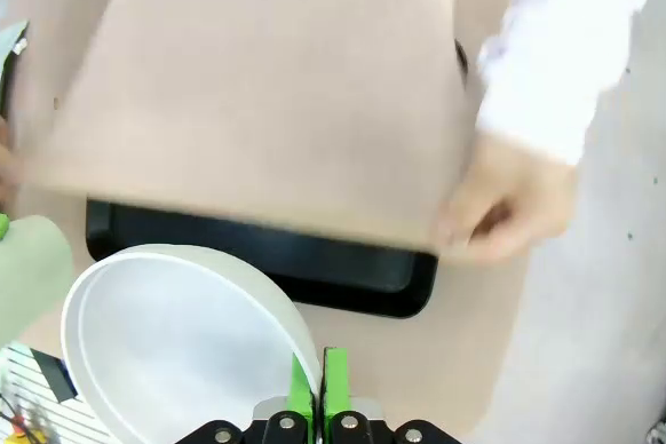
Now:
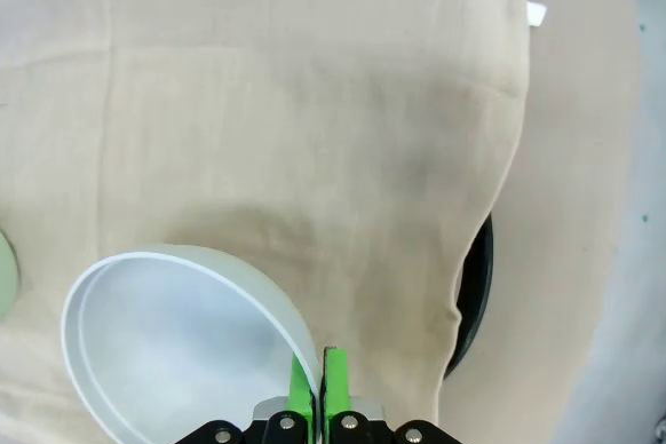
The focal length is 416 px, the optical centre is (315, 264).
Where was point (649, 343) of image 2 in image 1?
[636, 351]
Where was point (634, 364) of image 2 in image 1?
[623, 370]
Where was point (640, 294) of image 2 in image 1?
[626, 304]
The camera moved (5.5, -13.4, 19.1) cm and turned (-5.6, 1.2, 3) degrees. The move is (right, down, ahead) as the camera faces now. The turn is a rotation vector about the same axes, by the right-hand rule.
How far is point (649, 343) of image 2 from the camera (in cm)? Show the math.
In image 1: (636, 351)
Lens distortion: too large to triangulate
Depth ≈ 113.2 cm
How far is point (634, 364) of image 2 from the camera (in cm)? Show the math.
In image 1: (623, 370)
Lens distortion: too large to triangulate
Depth ≈ 116.2 cm
